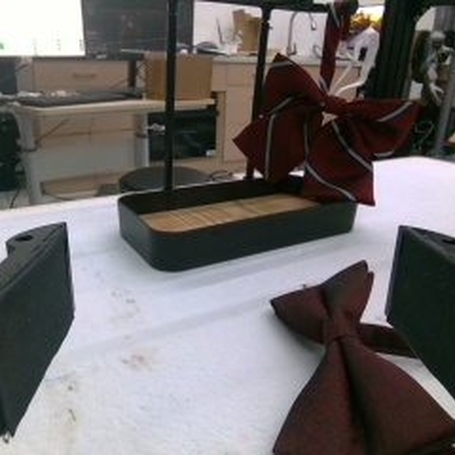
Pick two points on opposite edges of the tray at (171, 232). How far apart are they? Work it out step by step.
Physical span ≈ 20.1 cm
Edge pixels: (123, 236), (356, 207)
Span in pixels = √((356 - 123)² + (236 - 207)²) = 235 px
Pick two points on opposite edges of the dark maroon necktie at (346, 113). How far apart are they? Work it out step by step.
Physical span ≈ 12.9 cm
Edge pixels: (268, 73), (402, 142)
Span in pixels = √((402 - 268)² + (142 - 73)²) = 151 px
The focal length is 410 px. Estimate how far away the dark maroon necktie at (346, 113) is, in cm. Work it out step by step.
Distance from the camera = focal length × physical span / span in pixels = 410 × 12.9 / 151 = 35.0 cm
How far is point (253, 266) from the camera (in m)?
0.30
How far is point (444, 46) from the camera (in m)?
3.22
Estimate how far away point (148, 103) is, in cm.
160.8
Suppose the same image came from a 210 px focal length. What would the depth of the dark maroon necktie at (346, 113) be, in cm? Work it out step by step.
Distance from the camera = focal length × physical span / span in pixels = 210 × 12.9 / 151 = 17.9 cm
